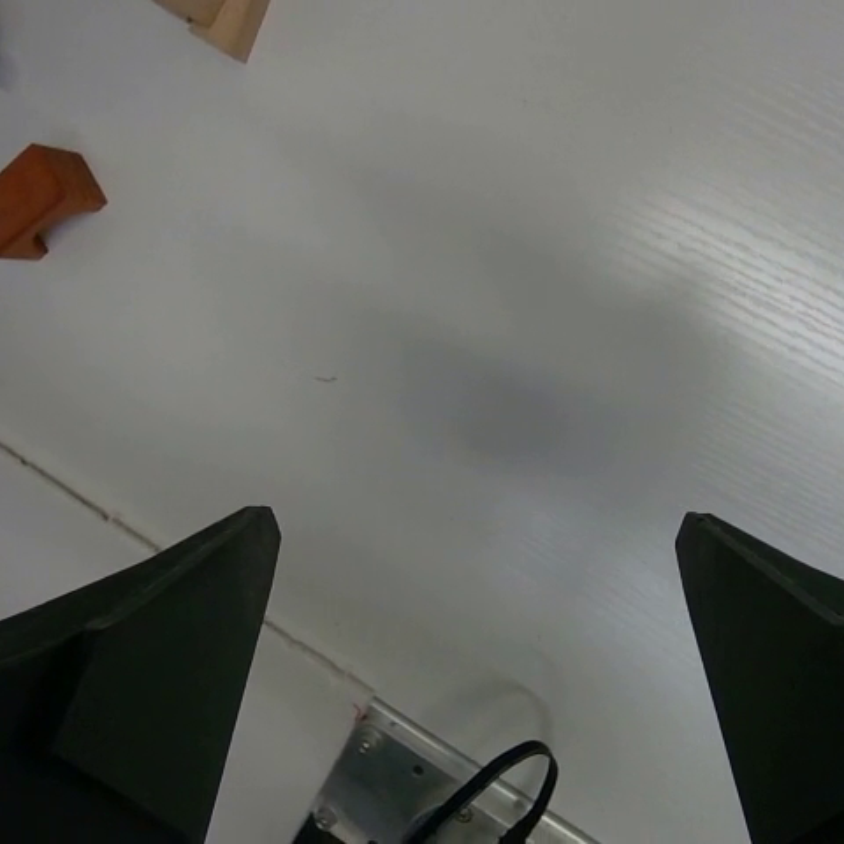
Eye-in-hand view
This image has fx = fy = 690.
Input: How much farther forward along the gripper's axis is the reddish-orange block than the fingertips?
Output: Looks like 23.1 cm.
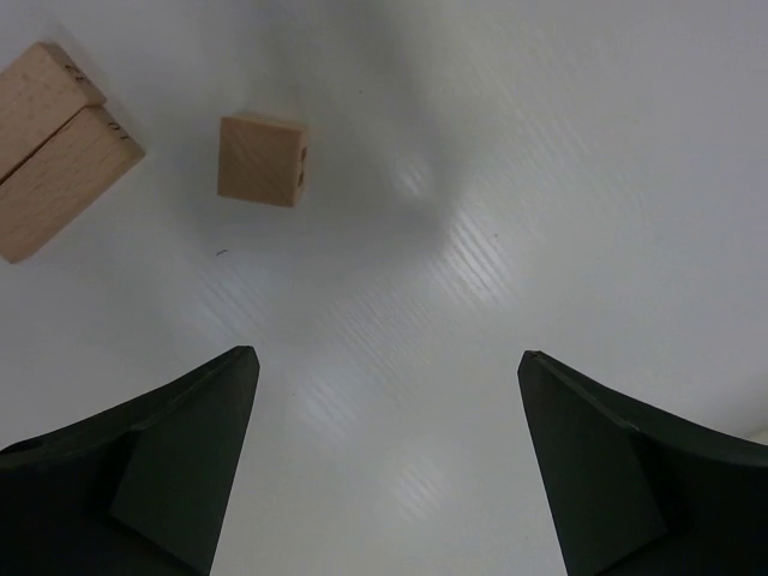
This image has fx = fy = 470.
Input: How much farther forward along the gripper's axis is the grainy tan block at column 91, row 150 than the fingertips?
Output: Looks like 8.5 cm.
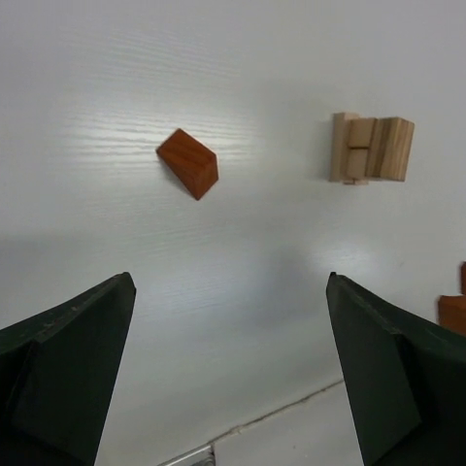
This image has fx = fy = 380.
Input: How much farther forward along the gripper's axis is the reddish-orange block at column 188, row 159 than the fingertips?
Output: Looks like 16.5 cm.
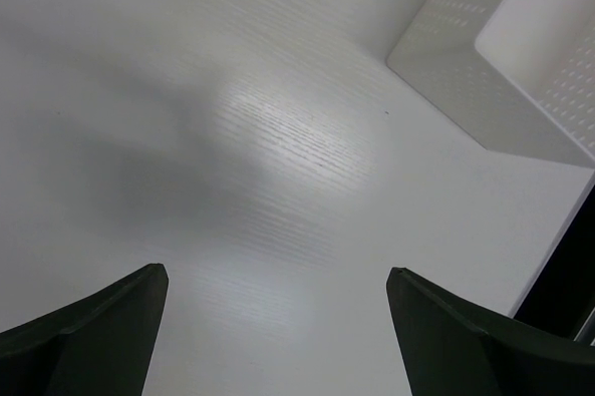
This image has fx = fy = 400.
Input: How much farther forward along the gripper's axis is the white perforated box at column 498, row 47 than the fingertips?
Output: Looks like 20.9 cm.
